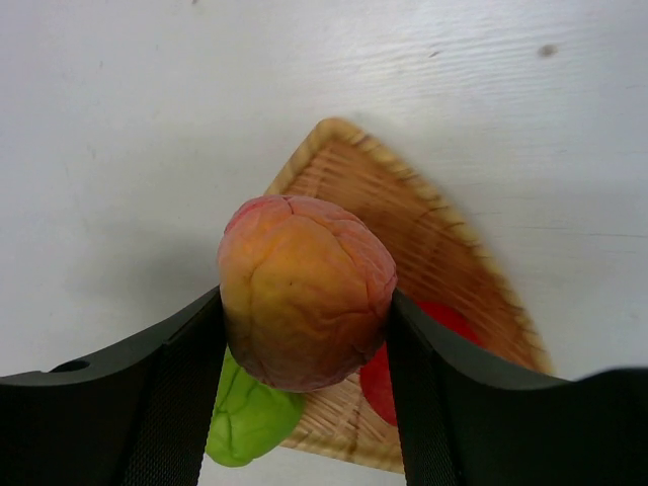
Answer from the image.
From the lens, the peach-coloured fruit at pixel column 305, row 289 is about 11.4 centimeters away.
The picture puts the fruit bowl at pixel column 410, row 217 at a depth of 21.7 centimeters.
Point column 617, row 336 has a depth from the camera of 22.4 centimeters.
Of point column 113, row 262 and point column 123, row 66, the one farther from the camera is point column 113, row 262.
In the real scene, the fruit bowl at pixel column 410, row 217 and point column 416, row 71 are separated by 7.9 centimeters, point to point.
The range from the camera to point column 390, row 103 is 22.3 centimeters.
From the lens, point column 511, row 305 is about 19.8 centimeters away.
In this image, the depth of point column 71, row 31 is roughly 27.1 centimeters.
